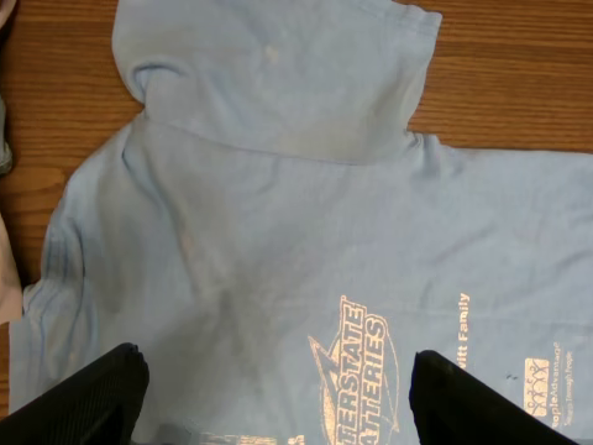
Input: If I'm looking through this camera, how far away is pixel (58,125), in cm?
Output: roughly 23.4 centimetres
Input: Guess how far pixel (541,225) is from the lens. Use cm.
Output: roughly 29.0 centimetres
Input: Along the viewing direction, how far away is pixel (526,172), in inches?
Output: roughly 11.3 inches
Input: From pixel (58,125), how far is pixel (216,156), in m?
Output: roughly 0.096 metres
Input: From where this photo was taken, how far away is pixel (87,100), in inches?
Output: roughly 9.3 inches
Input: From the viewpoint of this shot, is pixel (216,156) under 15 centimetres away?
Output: no
